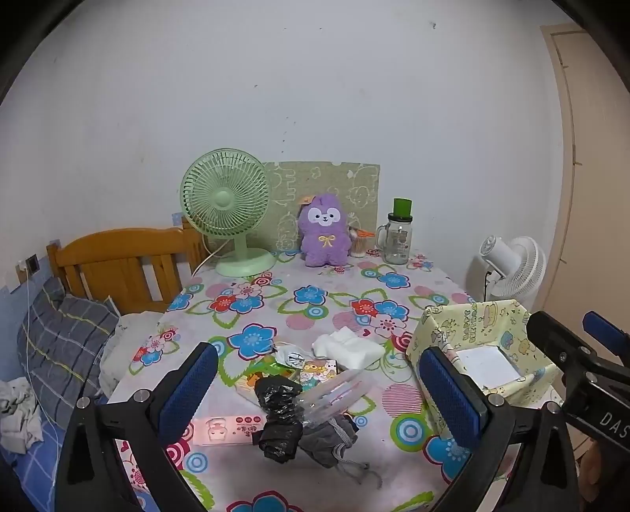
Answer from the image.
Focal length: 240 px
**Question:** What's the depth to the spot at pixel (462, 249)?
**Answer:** roughly 837 mm

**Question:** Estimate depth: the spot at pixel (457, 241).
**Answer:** roughly 820 mm

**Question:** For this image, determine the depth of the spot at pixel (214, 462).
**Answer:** roughly 190 mm

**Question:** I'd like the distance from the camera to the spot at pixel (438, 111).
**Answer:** roughly 607 mm

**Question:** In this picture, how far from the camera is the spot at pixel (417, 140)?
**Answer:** roughly 656 mm

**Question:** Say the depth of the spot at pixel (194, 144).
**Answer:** roughly 603 mm

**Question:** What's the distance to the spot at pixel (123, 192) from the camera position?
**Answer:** roughly 620 mm

